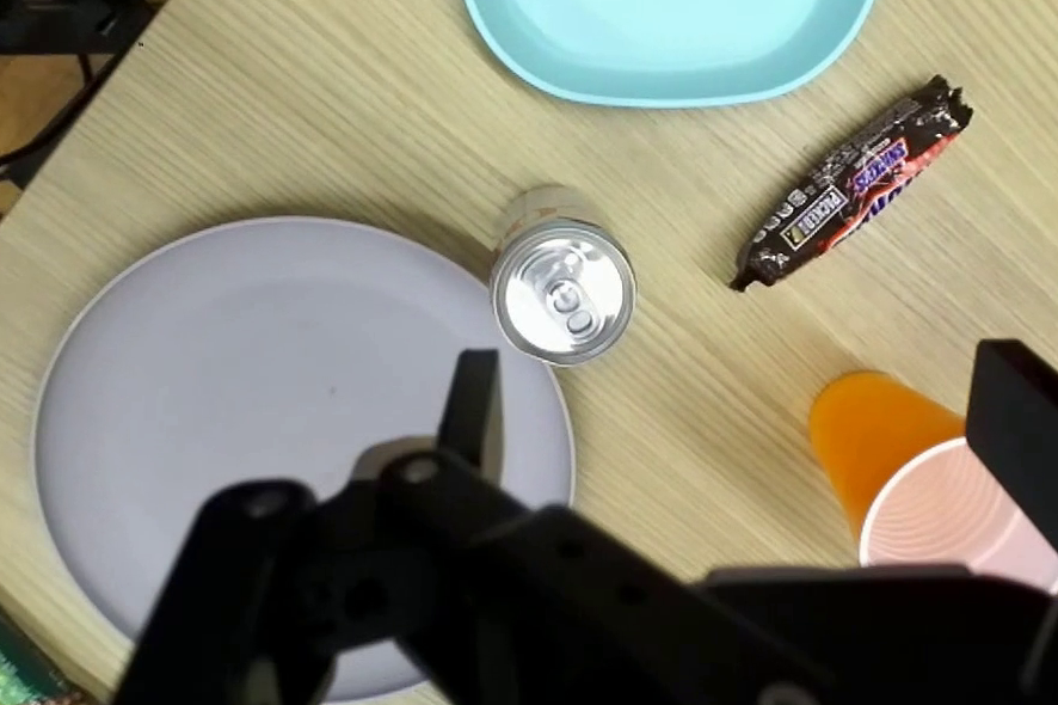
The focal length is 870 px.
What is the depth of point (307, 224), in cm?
40.5
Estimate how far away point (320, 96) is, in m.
0.405
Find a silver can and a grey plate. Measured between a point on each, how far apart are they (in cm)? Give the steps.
Silver can: pixel (561, 274), depth ~ 32.7 cm
Grey plate: pixel (259, 354), depth ~ 42.9 cm
Offset in the image plane ~ 15.5 cm
Depth offset = 42.9 - 32.7 = 10.2 cm
Straight-line distance = sqrt(offset in the image plane**2 + depth offset**2) = sqrt(15.5**2 + 10.2**2) = 18.6 cm
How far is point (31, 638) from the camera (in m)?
0.464
